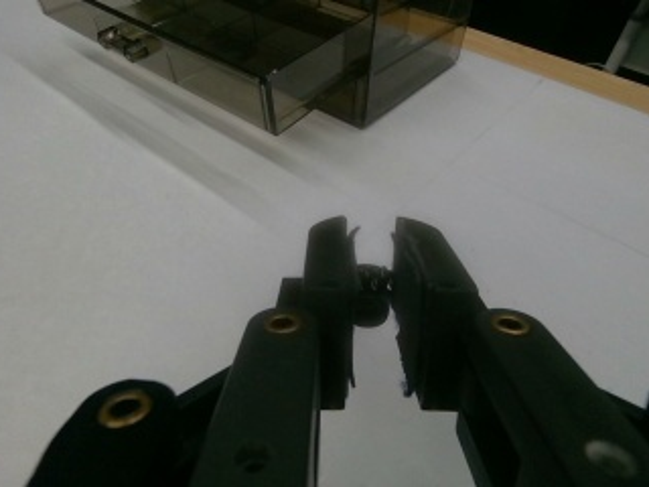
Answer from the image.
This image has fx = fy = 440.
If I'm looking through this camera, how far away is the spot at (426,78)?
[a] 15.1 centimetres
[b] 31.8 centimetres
[b] 31.8 centimetres
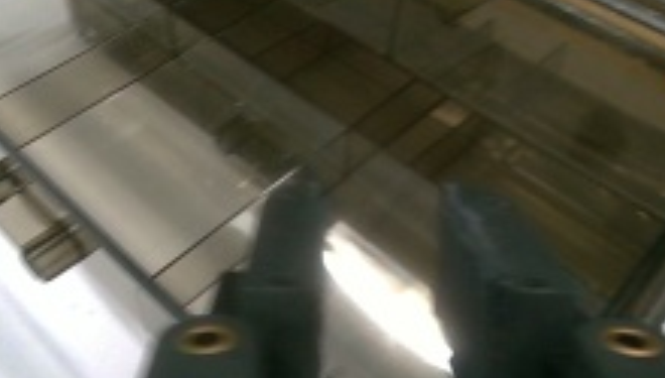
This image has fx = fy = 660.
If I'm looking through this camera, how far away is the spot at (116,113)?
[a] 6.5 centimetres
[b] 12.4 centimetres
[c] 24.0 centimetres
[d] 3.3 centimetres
[c] 24.0 centimetres
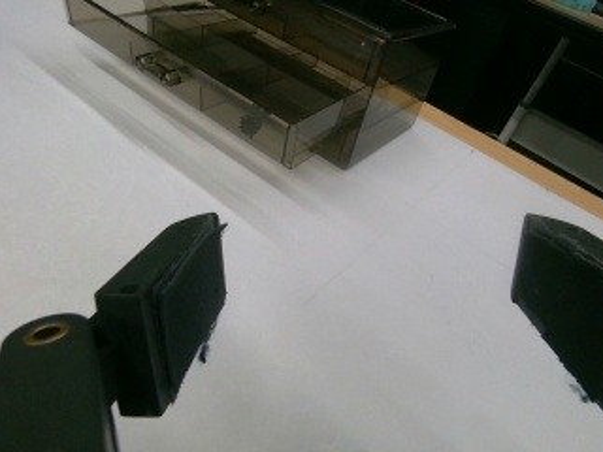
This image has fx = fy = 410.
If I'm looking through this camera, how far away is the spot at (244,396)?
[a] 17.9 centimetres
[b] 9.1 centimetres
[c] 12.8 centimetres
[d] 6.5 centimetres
[a] 17.9 centimetres
